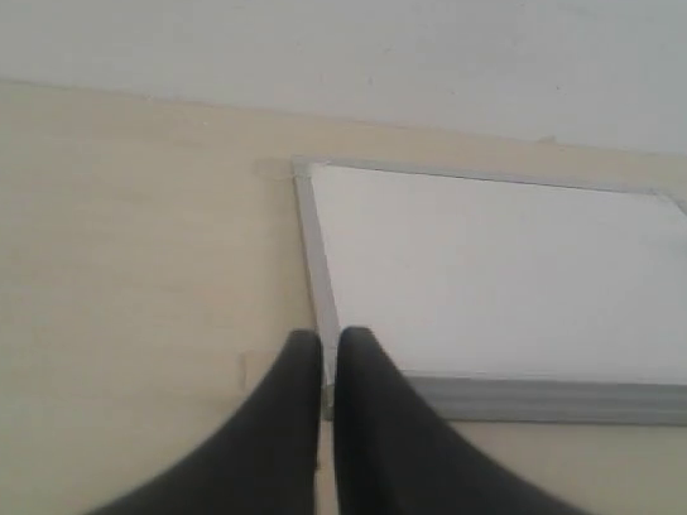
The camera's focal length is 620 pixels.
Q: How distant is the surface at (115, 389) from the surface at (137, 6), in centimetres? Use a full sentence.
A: The distance separating the surface at (137, 6) and the surface at (115, 389) is roughly 42.4 cm.
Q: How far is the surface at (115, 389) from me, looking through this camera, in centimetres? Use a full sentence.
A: The surface at (115, 389) appears at a camera distance of 33.7 cm.
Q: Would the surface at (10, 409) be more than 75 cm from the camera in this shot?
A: No.
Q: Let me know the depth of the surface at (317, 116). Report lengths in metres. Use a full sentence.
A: The surface at (317, 116) has a depth from the camera of 0.698 m.
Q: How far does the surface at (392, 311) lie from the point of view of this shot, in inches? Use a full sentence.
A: The surface at (392, 311) appears at a camera distance of 16.9 in.
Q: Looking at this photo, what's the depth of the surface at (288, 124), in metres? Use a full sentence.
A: The camera sees the surface at (288, 124) at a depth of 0.668 m.
